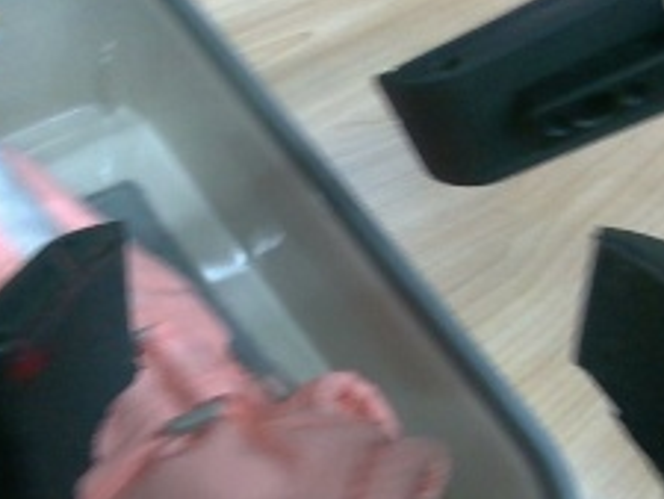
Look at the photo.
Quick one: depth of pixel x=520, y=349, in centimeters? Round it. approximately 28 centimeters
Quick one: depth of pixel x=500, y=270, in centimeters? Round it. approximately 30 centimeters
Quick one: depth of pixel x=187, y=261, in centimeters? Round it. approximately 27 centimeters
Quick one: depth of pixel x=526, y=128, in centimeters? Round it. approximately 8 centimeters
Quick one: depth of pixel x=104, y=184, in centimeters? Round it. approximately 27 centimeters
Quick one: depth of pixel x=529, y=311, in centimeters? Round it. approximately 29 centimeters
